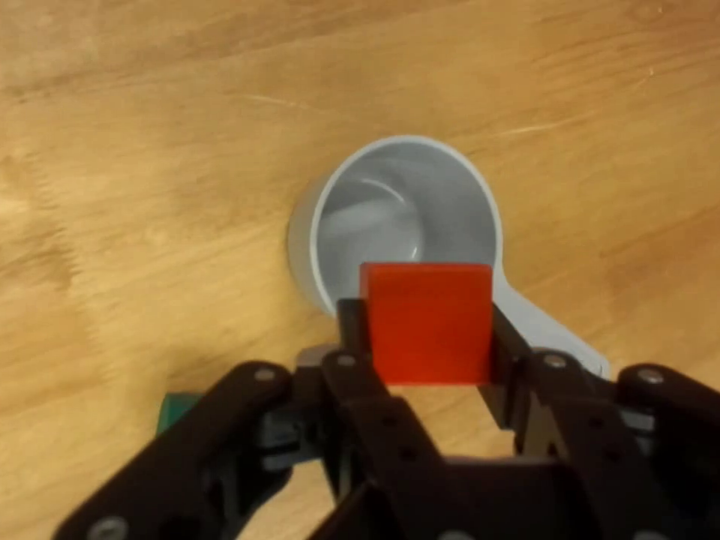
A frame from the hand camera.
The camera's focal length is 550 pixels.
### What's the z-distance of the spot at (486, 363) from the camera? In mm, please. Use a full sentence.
Looking through the camera, the spot at (486, 363) is about 151 millimeters away.

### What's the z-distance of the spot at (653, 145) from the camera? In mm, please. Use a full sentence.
Looking through the camera, the spot at (653, 145) is about 350 millimeters away.

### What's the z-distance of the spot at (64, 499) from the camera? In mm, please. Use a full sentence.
Looking through the camera, the spot at (64, 499) is about 230 millimeters away.

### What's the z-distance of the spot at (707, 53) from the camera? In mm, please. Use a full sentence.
Looking through the camera, the spot at (707, 53) is about 362 millimeters away.

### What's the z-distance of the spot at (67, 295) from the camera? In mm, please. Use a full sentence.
Looking through the camera, the spot at (67, 295) is about 226 millimeters away.

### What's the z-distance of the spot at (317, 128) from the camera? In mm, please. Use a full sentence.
Looking through the camera, the spot at (317, 128) is about 265 millimeters away.

